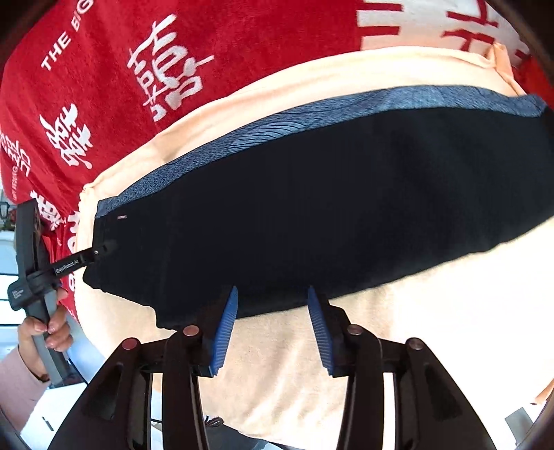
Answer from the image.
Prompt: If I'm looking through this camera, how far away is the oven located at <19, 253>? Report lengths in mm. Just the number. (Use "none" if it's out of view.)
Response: none

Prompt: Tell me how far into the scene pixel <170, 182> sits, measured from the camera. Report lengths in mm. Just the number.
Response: 244

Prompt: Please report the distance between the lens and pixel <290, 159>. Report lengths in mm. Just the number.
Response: 172

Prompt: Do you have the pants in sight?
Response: yes

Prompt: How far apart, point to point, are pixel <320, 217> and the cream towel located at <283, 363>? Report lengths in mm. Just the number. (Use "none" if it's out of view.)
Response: 126

